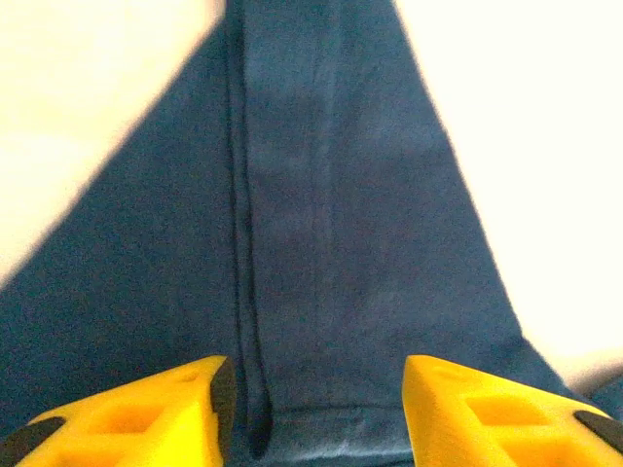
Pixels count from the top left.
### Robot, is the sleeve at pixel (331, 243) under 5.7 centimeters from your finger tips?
Yes.

